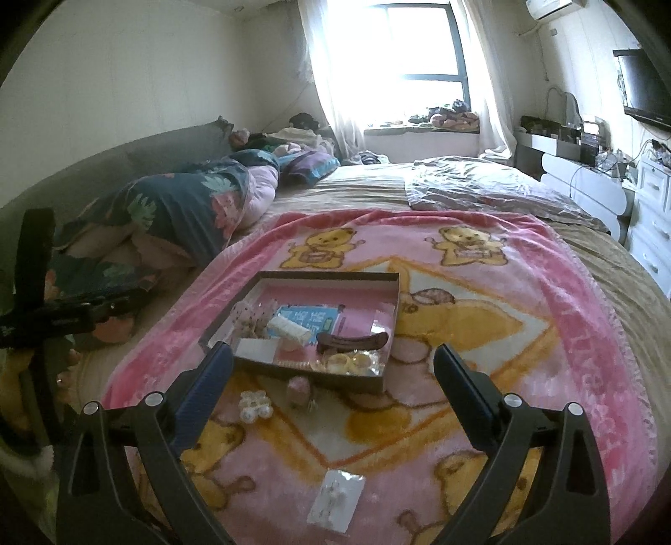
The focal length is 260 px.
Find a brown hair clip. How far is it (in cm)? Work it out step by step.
Location: (356, 343)
Endpoints: (317, 343), (387, 342)
Size in the image = sqrt((387 - 317)^2 + (343 - 342)^2) = 70 px
True size ≈ 10.2 cm
Depth = focal length * true size / size in the image = 260 * 10.2 / 70 = 37.9 cm
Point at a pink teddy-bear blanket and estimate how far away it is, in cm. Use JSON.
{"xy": [545, 294], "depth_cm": 36.9}
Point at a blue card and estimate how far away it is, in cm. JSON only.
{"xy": [310, 319], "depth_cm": 44.1}
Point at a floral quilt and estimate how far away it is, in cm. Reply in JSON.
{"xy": [184, 206], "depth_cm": 57.6}
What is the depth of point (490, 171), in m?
1.211
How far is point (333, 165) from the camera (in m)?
1.617
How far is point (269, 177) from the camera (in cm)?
112.3
